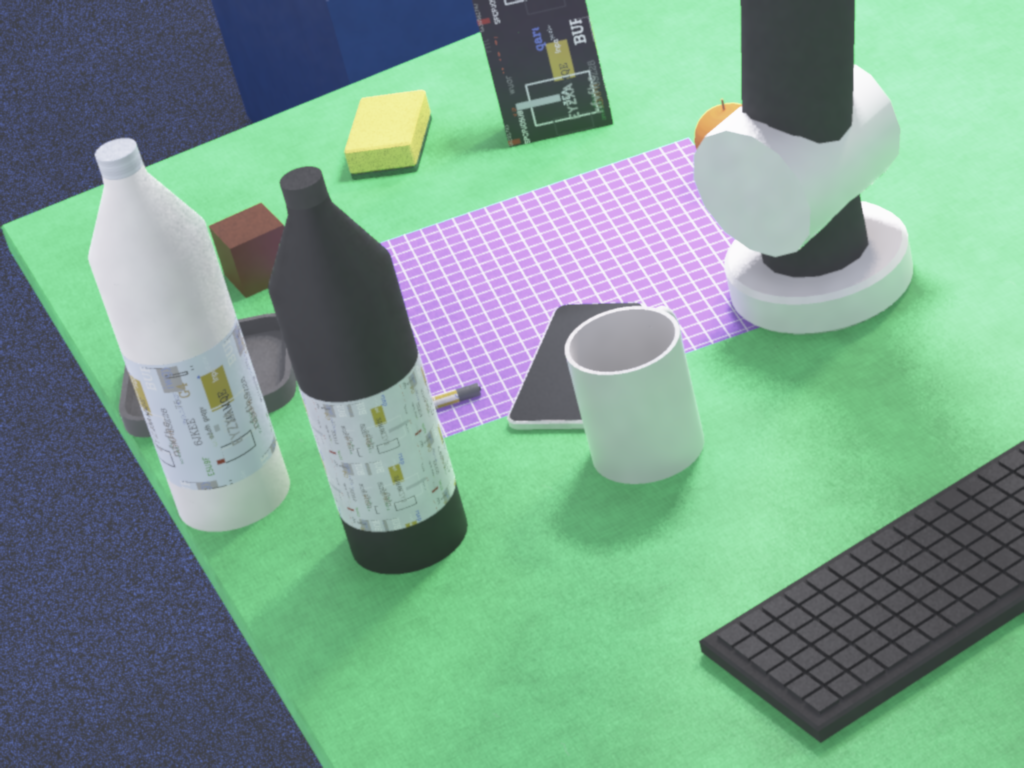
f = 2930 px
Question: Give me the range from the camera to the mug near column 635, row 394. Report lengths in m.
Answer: 2.09

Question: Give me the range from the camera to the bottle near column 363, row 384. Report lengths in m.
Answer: 2.02

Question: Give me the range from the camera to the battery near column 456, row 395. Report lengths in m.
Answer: 2.27

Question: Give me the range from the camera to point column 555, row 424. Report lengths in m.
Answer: 2.21

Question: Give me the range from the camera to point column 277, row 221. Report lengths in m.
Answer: 2.46

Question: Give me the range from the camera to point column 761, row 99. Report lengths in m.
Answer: 2.16

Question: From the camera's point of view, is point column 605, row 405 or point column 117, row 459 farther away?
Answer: point column 117, row 459

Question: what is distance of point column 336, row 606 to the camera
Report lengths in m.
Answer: 2.10

